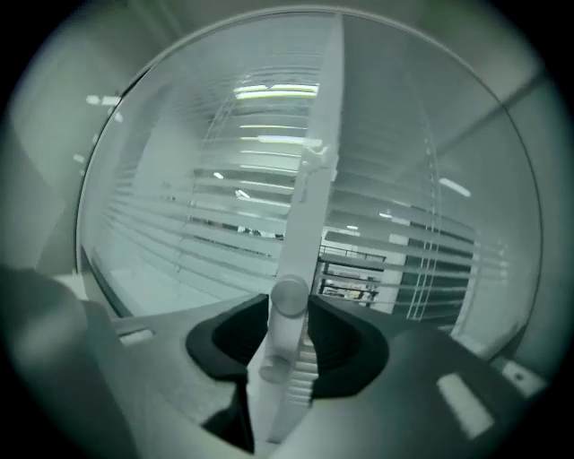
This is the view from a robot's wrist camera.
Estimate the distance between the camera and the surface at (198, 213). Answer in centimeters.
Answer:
Around 16.3 centimetres.
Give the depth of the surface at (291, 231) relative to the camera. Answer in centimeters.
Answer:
Maybe 12.3 centimetres.
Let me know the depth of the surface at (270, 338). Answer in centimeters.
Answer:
The depth is 11.4 centimetres.
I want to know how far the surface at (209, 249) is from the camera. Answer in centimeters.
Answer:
Approximately 15.6 centimetres.
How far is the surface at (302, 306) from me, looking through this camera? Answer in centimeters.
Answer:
Roughly 10.2 centimetres.
